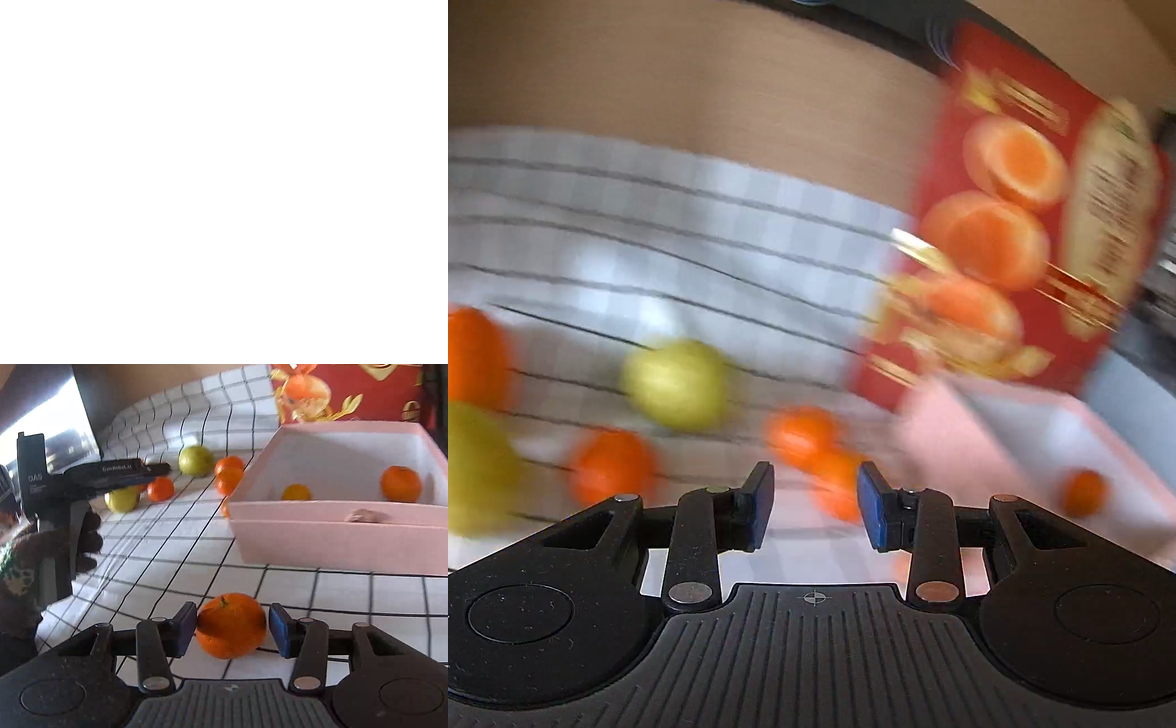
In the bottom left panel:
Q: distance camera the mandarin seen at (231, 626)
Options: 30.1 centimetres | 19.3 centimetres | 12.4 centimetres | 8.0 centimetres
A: 12.4 centimetres
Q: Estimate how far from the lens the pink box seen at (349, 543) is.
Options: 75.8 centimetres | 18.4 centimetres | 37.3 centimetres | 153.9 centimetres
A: 18.4 centimetres
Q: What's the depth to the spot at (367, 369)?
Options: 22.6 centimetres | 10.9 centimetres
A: 22.6 centimetres
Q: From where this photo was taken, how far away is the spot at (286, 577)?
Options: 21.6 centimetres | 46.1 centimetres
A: 21.6 centimetres
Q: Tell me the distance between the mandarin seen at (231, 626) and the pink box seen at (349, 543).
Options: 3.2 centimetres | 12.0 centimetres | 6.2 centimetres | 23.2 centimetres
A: 12.0 centimetres
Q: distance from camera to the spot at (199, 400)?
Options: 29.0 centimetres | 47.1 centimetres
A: 47.1 centimetres
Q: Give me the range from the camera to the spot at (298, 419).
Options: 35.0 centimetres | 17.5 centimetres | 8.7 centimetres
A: 35.0 centimetres
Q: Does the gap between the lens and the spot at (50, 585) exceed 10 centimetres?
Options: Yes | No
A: Yes
